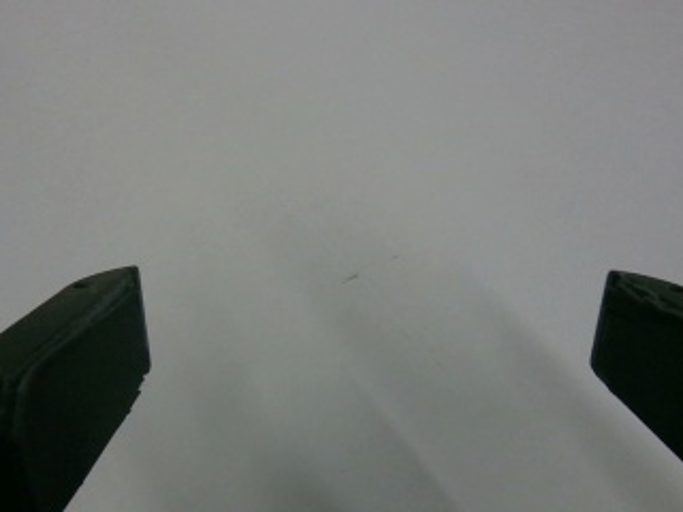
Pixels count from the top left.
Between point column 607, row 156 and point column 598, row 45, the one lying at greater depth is point column 598, row 45.
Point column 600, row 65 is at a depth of 0.25 m.
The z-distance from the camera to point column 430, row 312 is 0.16 m.
